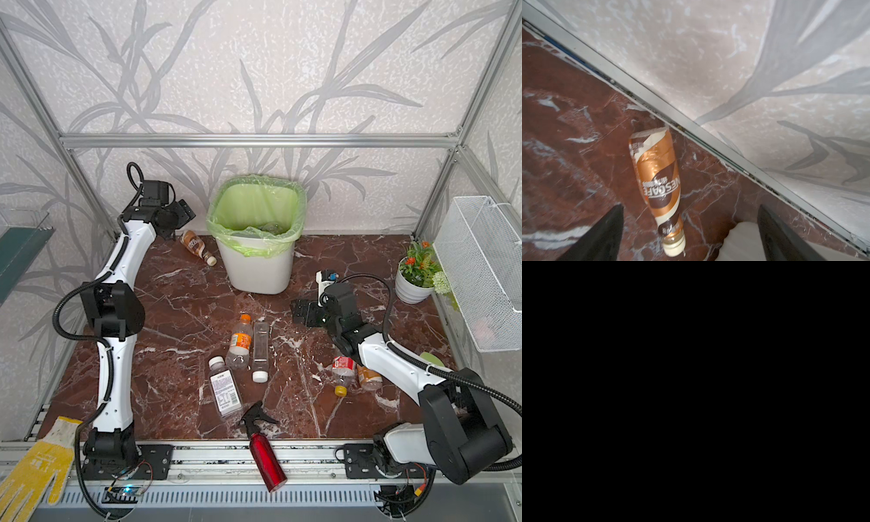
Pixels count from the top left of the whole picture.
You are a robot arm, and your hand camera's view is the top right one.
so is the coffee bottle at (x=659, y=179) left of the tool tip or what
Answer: Yes.
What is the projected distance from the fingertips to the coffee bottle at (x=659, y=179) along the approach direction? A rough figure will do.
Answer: 3 in.
